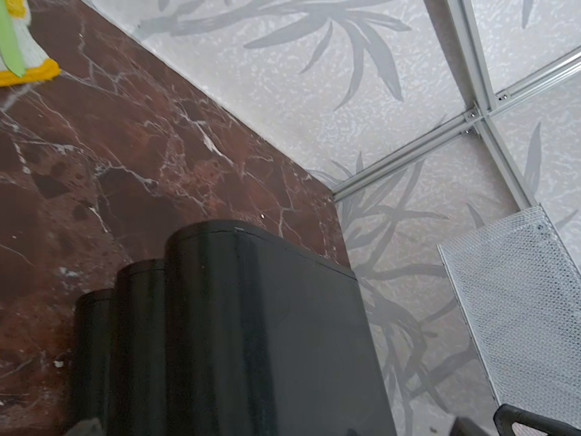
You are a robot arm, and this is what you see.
Depth of the spot at pixel (x=119, y=298) minus depth of the spot at pixel (x=252, y=277) in centimeters? Return JSON.
=> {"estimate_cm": 3.3}
Depth of the spot at pixel (x=493, y=131) minus depth of the spot at pixel (x=16, y=14) in centimeters? Return JSON.
=> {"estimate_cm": 44.2}
Depth of the spot at pixel (x=276, y=151) minus depth of the spot at pixel (x=149, y=175) in centimeters? Return JSON.
=> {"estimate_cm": 32.0}
Give the depth of the spot at pixel (x=355, y=83) relative to the camera. Use centimeters. Return JSON.
=> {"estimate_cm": 70.6}
The spot at pixel (x=16, y=14) is how far from the spot at pixel (x=149, y=175) in centimeters? Return JSON.
=> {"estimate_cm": 18.9}
